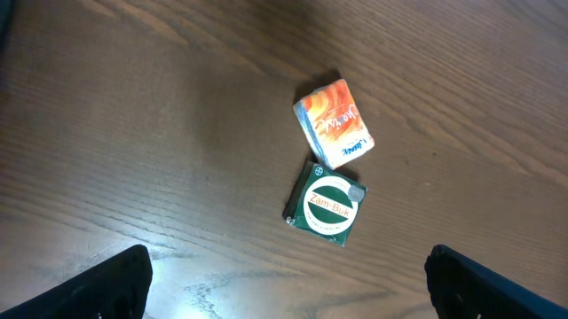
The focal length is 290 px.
**Question:** What's the depth of the green square packet in this frame?
**Answer:** Close to 0.269 m.

**Question:** Estimate the green square packet's real width, not how big it looks in the image.
**Answer:** Probably around 0.065 m.

